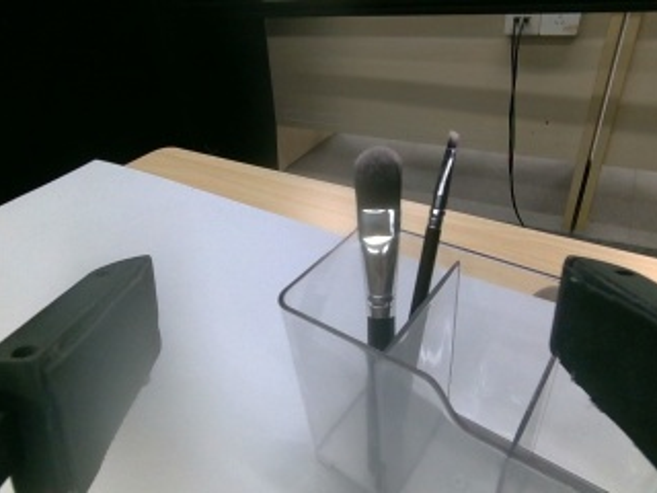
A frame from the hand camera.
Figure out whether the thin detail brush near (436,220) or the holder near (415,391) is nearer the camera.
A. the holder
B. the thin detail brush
A
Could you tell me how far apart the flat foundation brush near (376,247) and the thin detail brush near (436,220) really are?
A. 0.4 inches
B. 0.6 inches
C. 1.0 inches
C
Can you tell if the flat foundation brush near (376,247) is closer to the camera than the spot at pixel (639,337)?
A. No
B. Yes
A
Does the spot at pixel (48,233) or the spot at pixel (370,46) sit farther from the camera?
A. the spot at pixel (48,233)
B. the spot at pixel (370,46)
B
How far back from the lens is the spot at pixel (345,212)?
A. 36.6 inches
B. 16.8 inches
B
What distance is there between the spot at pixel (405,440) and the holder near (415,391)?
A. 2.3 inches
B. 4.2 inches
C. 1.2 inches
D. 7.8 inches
C
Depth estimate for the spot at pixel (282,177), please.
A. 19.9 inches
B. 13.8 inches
A
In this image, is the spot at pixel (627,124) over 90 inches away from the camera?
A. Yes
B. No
B
